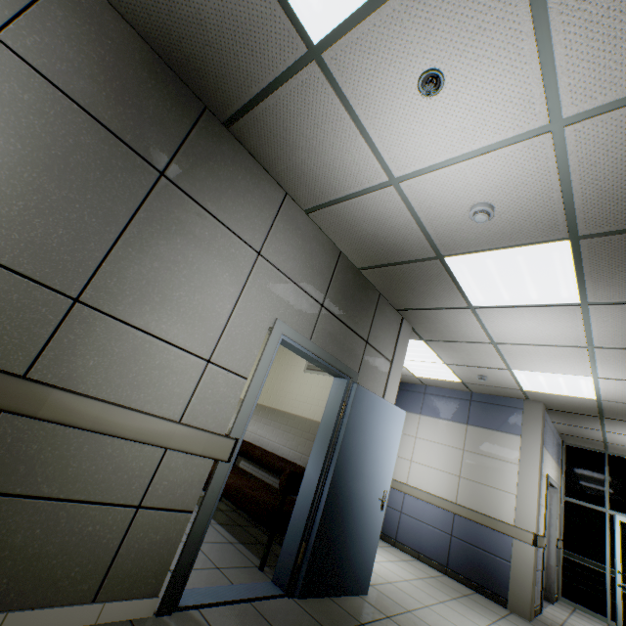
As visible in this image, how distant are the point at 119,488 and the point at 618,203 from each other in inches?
143

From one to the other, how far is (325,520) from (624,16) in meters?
3.92

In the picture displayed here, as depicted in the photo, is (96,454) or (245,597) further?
(245,597)

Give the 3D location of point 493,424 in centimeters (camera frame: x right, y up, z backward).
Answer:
(351, -218, -609)

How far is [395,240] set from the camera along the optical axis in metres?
3.04

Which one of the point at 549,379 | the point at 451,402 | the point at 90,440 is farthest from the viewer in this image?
the point at 451,402

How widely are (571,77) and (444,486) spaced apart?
6.58 m

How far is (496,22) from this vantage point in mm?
1439

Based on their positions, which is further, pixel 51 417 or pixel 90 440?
pixel 90 440

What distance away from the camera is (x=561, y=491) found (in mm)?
7395

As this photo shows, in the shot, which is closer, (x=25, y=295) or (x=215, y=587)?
(x=25, y=295)

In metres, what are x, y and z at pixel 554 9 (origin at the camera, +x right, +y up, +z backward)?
(1.04, 1.31, -1.35)

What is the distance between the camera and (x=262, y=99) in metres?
2.18

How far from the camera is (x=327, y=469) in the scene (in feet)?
10.6

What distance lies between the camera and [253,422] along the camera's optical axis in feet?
18.1

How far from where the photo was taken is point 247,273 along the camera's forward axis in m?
2.63

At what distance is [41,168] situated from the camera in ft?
5.55

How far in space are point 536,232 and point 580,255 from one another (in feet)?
1.48

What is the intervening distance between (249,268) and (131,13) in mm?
1740

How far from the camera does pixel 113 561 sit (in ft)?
6.22

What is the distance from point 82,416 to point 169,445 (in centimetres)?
57

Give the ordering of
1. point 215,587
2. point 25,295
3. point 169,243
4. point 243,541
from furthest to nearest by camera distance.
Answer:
point 243,541 → point 215,587 → point 169,243 → point 25,295

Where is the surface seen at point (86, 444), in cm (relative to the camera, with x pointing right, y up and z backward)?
(-131, -76, -181)
